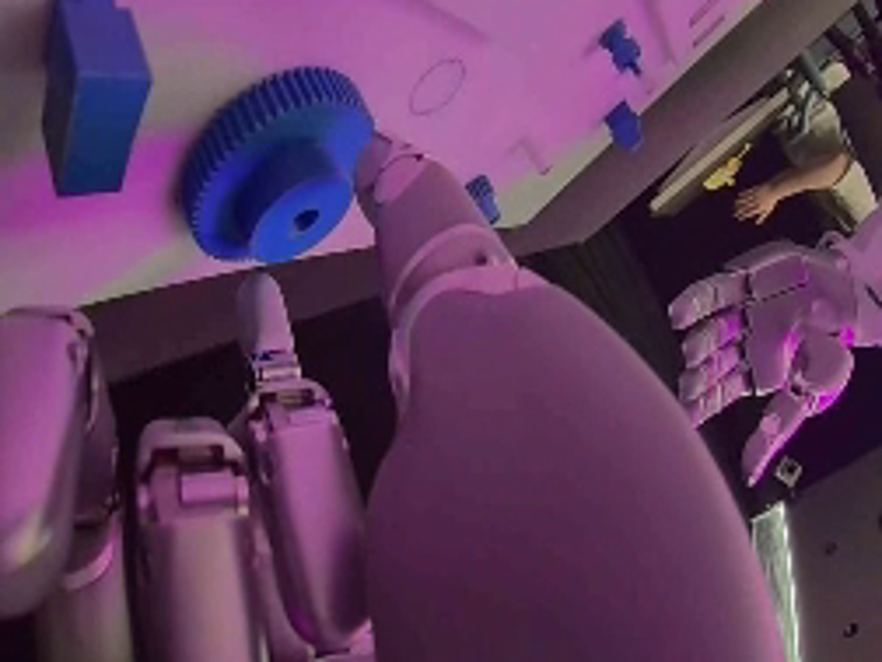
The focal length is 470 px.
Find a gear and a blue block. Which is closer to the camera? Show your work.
Gear: at (281, 166), depth ≈ 11.4 cm
Blue block: at (96, 82), depth ≈ 5.3 cm
Compare the depths: 5.3 < 11.4
Closer: blue block
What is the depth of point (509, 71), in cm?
16.8
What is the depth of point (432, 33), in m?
0.127
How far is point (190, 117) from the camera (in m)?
0.102
